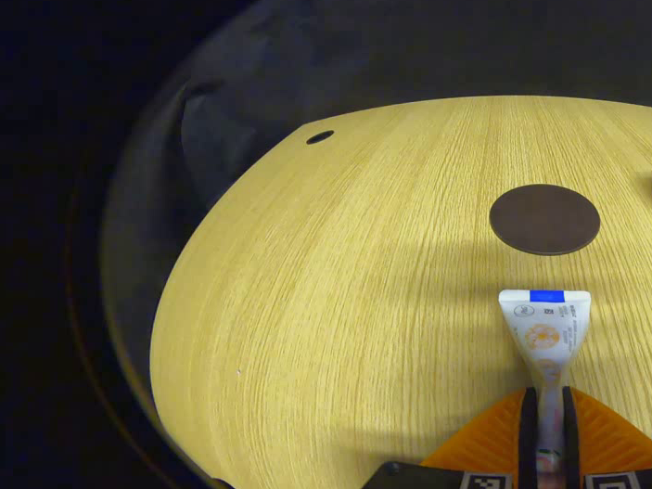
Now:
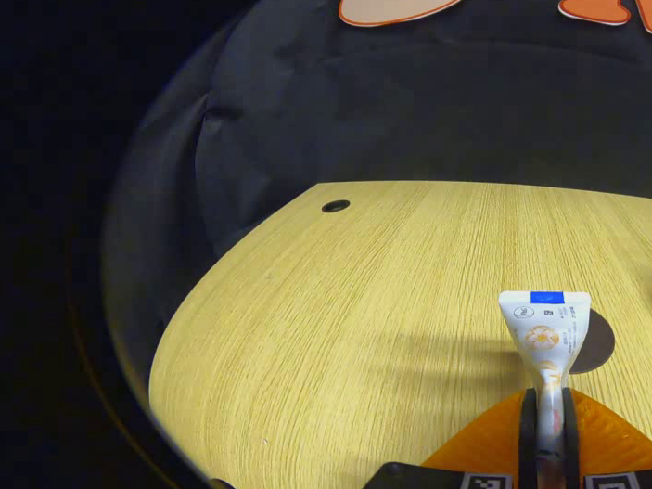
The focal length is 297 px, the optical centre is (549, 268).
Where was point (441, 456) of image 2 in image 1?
on the gripper
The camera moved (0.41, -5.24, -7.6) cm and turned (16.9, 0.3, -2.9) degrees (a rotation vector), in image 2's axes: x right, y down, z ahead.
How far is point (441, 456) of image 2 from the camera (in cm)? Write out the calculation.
Match in image 1: it moves with the camera, so can't triangulate
Depth by eye ≈ 7.8 cm
